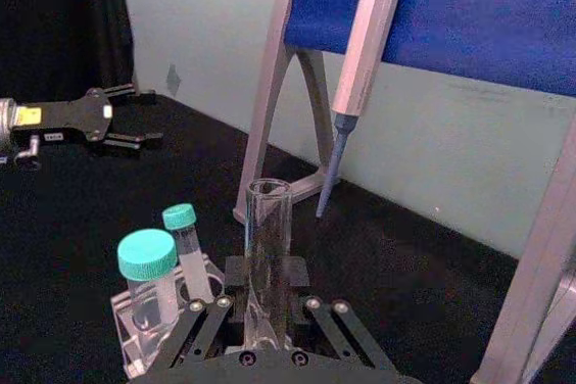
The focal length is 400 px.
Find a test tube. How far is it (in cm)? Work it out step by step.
Pixel: (268, 223)
Opposite edges: (245, 263), (285, 264)
Span in pixels = √((285 − 245)² + (264 − 263)²) = 40 px
Actual span ≈ 1.4 cm
Distance = focal length × actual span ÷ span in pixels = 400 × 1.4 ÷ 40 = 14.0 cm
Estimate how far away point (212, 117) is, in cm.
82.6
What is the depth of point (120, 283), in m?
0.40
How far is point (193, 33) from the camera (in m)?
0.80
